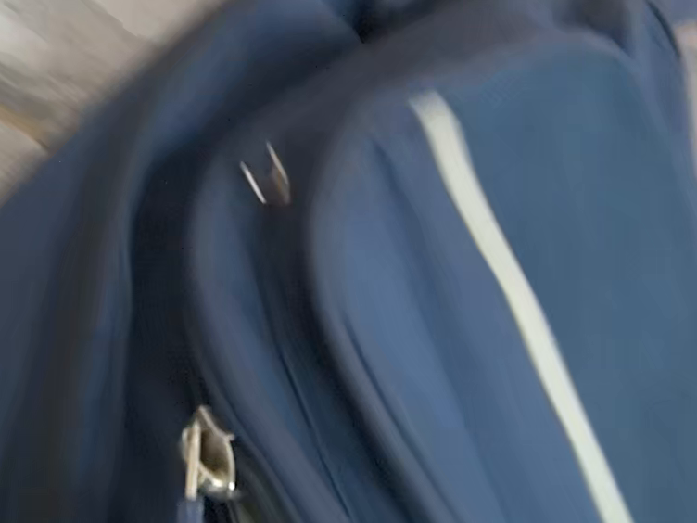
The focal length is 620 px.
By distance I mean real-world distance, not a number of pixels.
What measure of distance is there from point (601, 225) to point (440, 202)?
6.4 cm

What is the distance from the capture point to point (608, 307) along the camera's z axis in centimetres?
17.7

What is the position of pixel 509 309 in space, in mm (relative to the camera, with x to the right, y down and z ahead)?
(31, 10, 142)

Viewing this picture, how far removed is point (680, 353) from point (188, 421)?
0.489 ft

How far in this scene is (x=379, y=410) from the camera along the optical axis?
108 mm

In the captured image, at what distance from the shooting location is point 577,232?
17.3cm

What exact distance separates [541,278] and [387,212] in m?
0.049

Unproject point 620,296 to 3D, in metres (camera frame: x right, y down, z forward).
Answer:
(0.065, 0.009, 0.181)

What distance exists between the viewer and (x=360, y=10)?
0.721ft

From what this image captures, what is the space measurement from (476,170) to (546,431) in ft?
0.171

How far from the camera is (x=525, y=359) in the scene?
0.141 metres

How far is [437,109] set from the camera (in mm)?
142

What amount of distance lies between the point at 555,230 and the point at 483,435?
0.058 meters

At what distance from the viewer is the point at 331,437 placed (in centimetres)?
10.6

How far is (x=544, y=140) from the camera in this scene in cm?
16.9

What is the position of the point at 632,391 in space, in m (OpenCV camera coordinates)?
(0.067, 0.031, 0.178)

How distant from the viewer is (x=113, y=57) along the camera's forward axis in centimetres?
19.1
